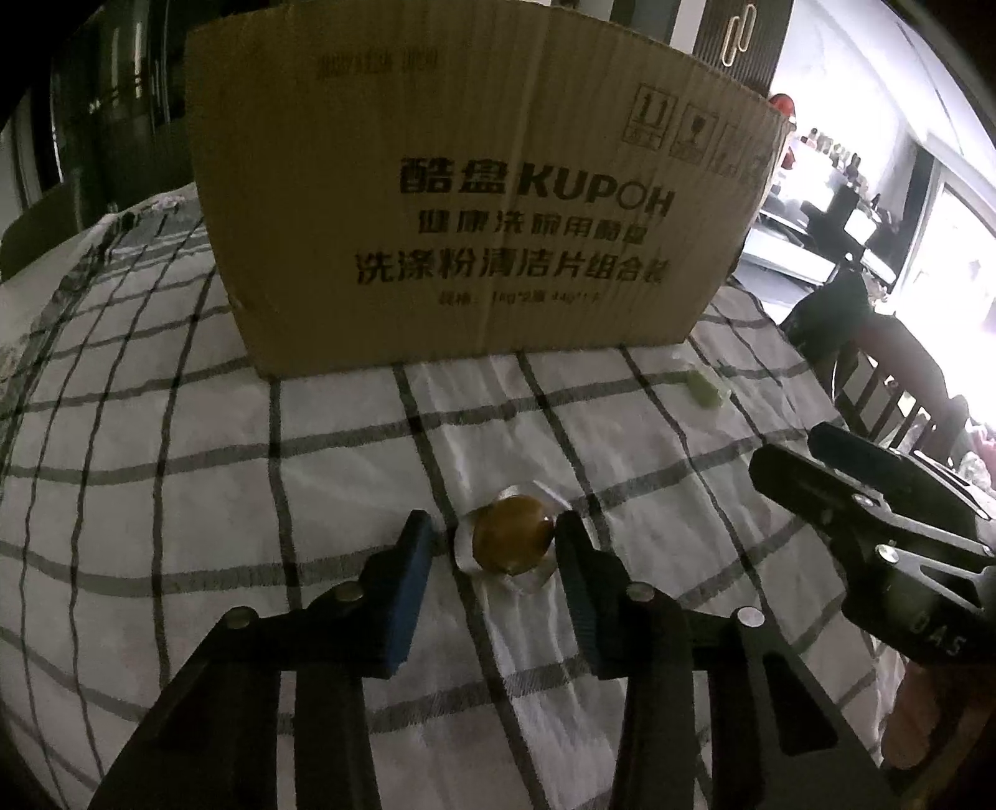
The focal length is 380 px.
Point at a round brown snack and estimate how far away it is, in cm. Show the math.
Position in the image: (513, 533)
Edge pixels: (508, 575), (517, 495)
Span in pixels = sqrt((517 - 508)**2 + (575 - 495)**2) = 81 px
Physical span ~ 2.7 cm
Depth = focal length * physical span / span in pixels = 380 * 2.7 / 81 = 12.7 cm
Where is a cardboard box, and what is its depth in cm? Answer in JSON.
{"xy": [420, 178], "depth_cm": 9.9}
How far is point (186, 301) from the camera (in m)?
0.184
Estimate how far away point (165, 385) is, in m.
0.145
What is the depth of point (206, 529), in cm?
11.2
